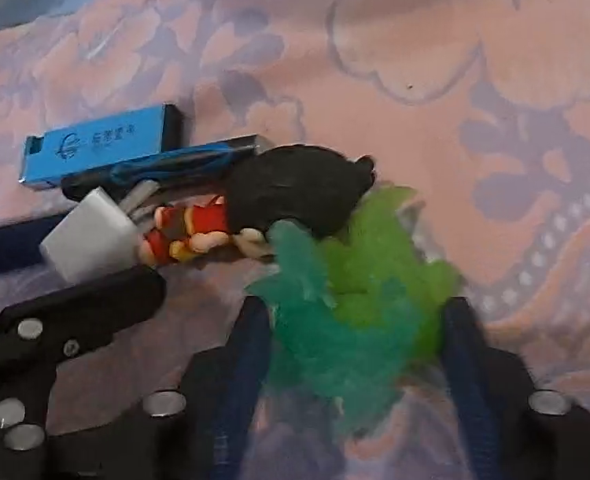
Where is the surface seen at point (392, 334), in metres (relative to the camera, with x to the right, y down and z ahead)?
(0.021, 0.021, 0.106)

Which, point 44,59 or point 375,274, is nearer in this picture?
point 375,274

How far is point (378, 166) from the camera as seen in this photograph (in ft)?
0.514

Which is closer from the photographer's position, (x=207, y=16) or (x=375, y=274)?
(x=375, y=274)

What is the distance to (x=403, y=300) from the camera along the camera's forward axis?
10.9 cm

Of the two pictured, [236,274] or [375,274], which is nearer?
[375,274]

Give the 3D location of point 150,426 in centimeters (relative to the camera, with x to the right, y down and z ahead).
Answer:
(-2.5, 3.2, 7.6)

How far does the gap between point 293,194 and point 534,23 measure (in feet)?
0.429

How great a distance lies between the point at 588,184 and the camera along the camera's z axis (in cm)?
13.2

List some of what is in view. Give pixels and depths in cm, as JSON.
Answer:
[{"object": "green spiky toy", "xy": [357, 298], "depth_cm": 11.3}]

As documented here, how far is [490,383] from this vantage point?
0.082m

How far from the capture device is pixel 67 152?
185mm

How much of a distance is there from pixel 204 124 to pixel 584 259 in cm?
14.1

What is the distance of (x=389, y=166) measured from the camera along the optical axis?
15.6 centimetres

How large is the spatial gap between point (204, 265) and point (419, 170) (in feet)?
0.248

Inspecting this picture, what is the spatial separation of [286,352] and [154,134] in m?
0.100

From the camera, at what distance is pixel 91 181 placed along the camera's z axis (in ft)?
0.558

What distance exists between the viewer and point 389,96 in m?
0.170
